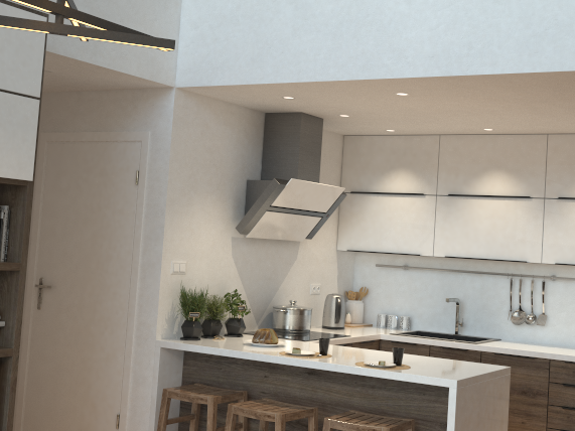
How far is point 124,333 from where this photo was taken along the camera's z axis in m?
5.68

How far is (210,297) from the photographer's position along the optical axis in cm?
584

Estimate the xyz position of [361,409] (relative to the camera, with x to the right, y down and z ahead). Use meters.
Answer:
(0.41, 1.08, 4.98)

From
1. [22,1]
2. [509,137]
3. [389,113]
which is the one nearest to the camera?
[22,1]

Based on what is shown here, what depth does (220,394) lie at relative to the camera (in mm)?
5226

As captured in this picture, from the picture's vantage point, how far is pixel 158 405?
5525 millimetres

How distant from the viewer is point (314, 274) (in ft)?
23.0

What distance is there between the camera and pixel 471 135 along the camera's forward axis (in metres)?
6.69

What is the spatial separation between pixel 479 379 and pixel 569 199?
6.82ft

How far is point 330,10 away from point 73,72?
156cm

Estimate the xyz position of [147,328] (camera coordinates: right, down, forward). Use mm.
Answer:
(-847, 690, 5582)

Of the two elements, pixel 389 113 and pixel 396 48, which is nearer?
pixel 396 48

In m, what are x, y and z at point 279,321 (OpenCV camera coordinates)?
(-0.05, 0.75, 6.37)

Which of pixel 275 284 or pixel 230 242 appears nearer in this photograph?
pixel 230 242

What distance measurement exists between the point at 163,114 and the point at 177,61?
34cm

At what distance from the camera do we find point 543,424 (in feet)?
19.6

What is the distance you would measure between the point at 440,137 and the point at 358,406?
2606 millimetres

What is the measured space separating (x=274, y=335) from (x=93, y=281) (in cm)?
124

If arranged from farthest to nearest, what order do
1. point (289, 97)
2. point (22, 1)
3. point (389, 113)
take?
point (389, 113), point (289, 97), point (22, 1)

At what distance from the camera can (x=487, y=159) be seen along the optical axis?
6603 millimetres

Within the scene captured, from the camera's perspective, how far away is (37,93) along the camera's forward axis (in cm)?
429

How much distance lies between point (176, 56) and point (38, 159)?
1310 mm
